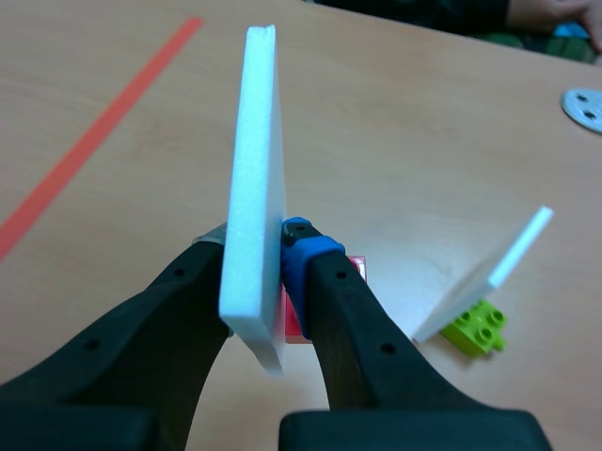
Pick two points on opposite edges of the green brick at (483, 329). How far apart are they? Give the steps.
Actual span ≈ 3.7 cm
Edge pixels: (459, 349), (502, 314)
Span in the image = sqrt((502 - 459)^2 + (349 - 314)^2) = 55 px
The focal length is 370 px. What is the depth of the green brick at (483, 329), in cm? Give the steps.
Distance from the camera = focal length * actual span / span in the image = 370 * 3.7 / 55 = 24.9 cm
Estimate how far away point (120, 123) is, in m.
0.340
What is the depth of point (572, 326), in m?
0.265
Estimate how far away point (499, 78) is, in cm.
43.1
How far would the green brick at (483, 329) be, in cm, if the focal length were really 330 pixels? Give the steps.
Distance from the camera = focal length * actual span / span in the image = 330 * 3.7 / 55 = 22.2 cm
